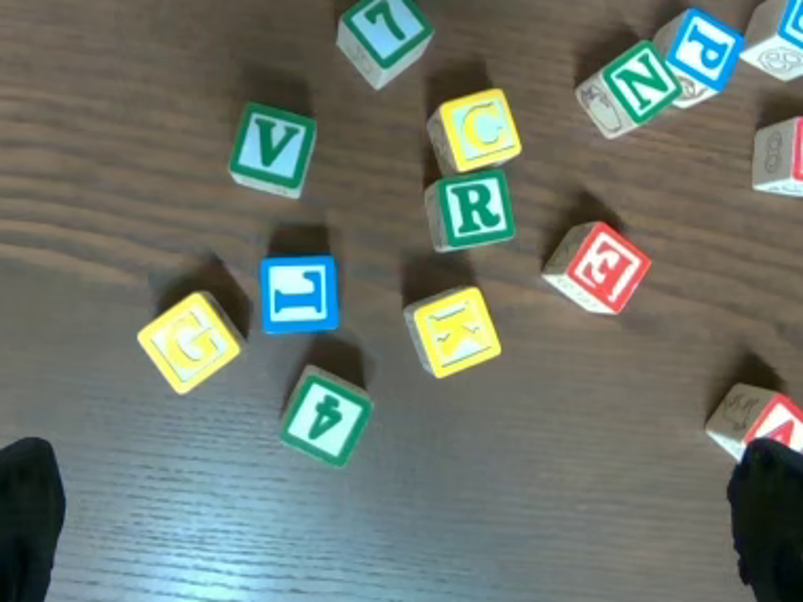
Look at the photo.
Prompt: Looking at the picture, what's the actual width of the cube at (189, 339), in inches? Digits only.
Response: 1.3

